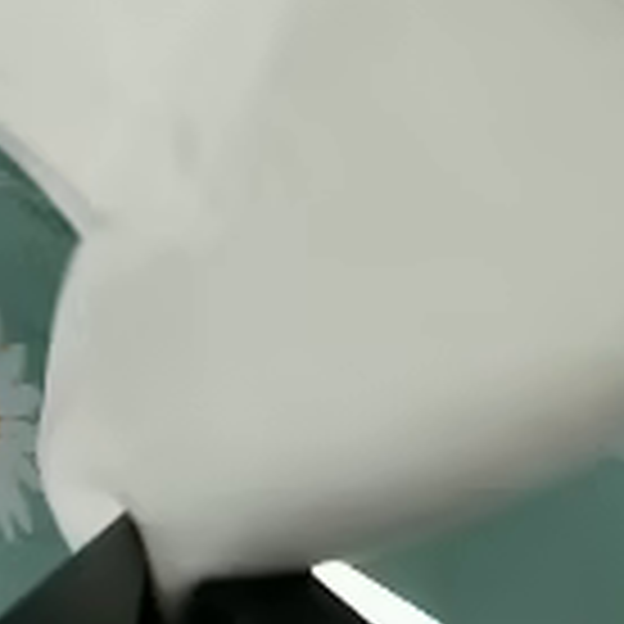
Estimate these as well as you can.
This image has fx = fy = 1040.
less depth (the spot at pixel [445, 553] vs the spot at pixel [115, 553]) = the spot at pixel [115, 553]
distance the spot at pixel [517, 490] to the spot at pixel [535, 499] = 5 millimetres
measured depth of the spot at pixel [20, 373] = 445 millimetres
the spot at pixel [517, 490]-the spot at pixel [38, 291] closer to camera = the spot at pixel [517, 490]
